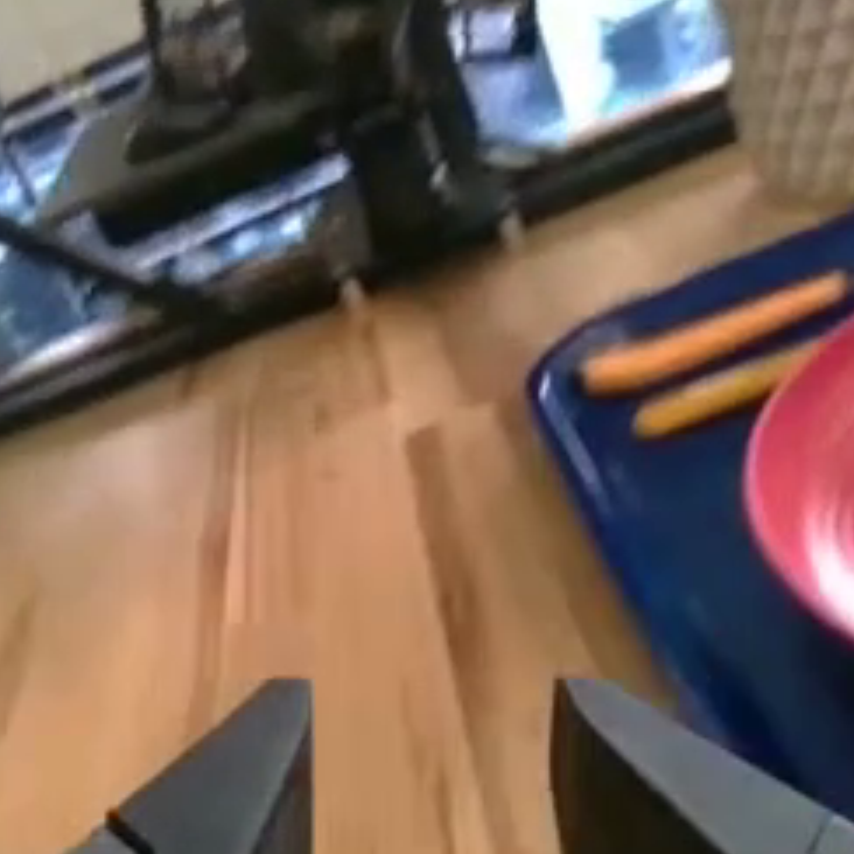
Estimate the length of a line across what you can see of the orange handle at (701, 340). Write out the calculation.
Actual span ≈ 11.3 cm
Opposite edges: (582, 382), (843, 292)
Span in the image = √((843 - 582)² + (382 - 292)²) = 276 px
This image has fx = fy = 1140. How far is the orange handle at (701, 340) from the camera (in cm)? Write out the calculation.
Distance from the camera = focal length · actual span / span in the image = 1140 · 11.3 / 276 = 46.7 cm
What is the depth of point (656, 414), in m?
0.448
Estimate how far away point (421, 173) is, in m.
0.708
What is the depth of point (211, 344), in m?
0.761
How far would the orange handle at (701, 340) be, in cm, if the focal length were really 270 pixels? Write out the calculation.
Distance from the camera = focal length · actual span / span in the image = 270 · 11.3 / 276 = 11.1 cm
